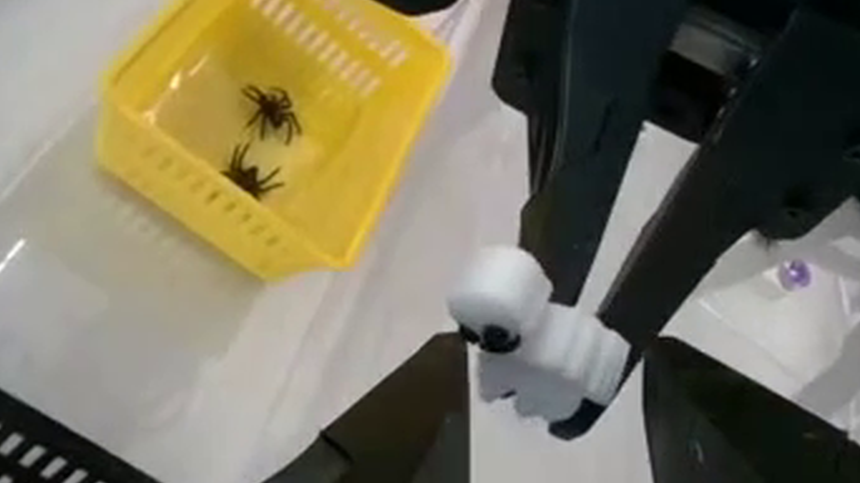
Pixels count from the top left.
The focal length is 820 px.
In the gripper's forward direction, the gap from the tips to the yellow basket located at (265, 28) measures 32.1 cm.
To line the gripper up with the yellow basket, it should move 12.3 cm left and 1.1 cm up.
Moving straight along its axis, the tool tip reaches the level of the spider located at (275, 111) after 29.1 cm.
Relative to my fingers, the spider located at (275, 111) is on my left.
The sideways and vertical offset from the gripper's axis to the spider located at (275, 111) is 11.3 cm left and 2.5 cm down.
